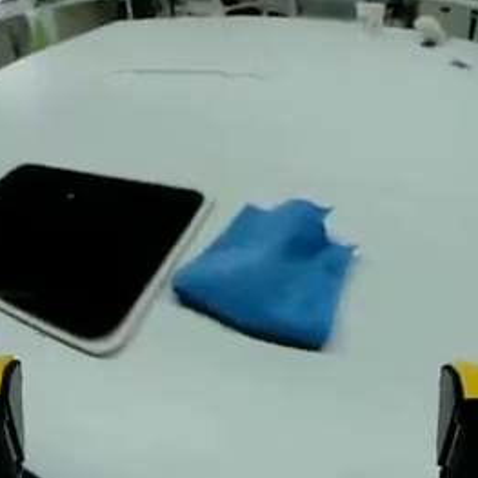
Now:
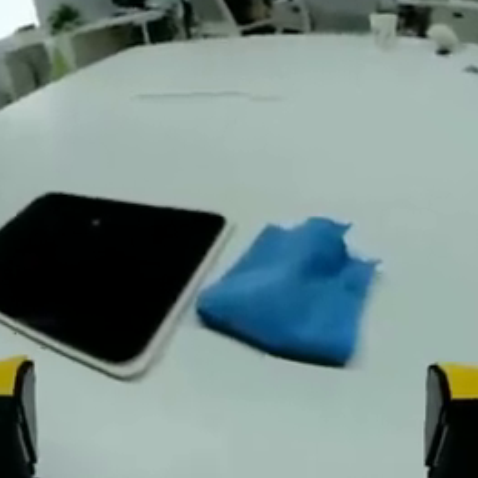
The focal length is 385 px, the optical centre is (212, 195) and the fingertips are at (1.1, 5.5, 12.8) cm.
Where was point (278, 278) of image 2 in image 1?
[256, 258]
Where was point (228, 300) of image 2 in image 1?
[204, 279]
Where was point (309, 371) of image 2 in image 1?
[287, 354]
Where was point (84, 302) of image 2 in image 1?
[59, 276]
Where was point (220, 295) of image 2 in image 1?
[197, 273]
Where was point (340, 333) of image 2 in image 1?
[318, 315]
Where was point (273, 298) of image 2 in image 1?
[251, 279]
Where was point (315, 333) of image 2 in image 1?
[292, 315]
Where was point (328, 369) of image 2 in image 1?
[305, 352]
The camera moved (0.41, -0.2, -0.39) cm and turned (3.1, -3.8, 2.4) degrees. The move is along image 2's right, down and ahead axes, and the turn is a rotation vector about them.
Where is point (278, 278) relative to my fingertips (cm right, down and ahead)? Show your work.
Same point in image 1: (256, 258)
Lens distortion: too large to triangulate
Estimated depth ≈ 22.4 cm
Right of the camera ≈ 3.9 cm
Down from the camera ≈ 5.0 cm
From the fingertips = (right, down, depth) - fingertips = (3.9, 5.0, 22.4) - (1.1, 5.5, 12.8) = (2.8, -0.5, 9.6) cm
If I closed now, would that point be between the fingertips? no
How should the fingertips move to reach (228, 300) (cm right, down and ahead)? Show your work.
Same point in image 1: (204, 279)
Lens distortion: small
With the camera's turn undone = (204, 279) rotated by (-3.1, 3.8, -2.4) degrees = (234, 301)
Parallax in x = 234 - 228 = 6 px, too small to triangulate
Estimated depth ≈ 22.4 cm
Right of the camera ≈ 0.9 cm
Down from the camera ≈ 6.3 cm
From the fingertips = (right, down, depth) - fingertips = (0.9, 6.3, 22.4) - (1.1, 5.5, 12.8) = (-0.2, 0.8, 9.6) cm
If I closed now, would that point be between the fingertips? no
